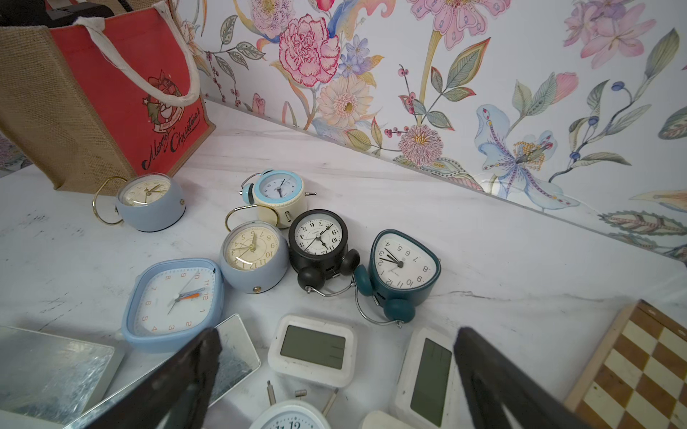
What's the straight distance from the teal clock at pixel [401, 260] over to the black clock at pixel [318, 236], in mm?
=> 113 mm
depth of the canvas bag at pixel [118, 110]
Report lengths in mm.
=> 343 mm
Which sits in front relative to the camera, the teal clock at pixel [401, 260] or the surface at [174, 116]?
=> The teal clock at pixel [401, 260]
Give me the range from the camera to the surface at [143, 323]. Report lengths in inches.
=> 9.9 in
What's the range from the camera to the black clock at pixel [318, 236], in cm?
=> 33.4 cm
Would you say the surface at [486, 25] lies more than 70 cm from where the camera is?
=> No
